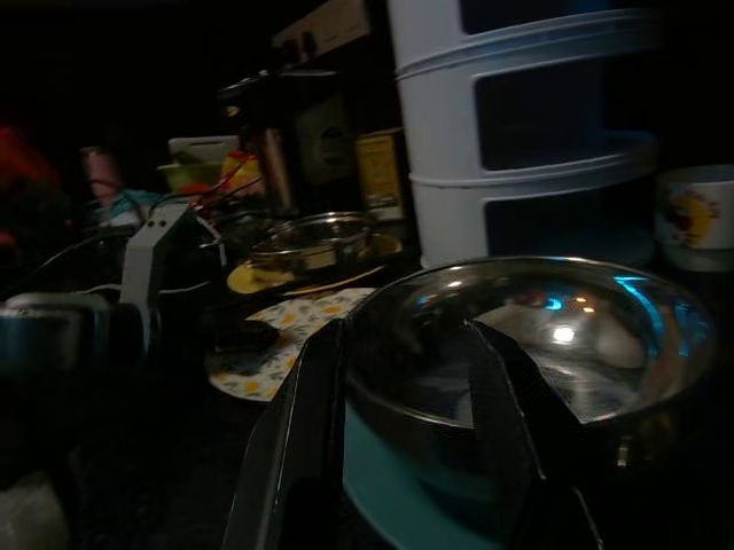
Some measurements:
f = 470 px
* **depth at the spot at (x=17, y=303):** 287 millimeters
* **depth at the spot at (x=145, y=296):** 341 millimeters
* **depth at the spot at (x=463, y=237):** 427 millimeters
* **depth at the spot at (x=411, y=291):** 274 millimeters
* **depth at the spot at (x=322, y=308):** 470 millimeters
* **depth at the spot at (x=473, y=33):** 368 millimeters
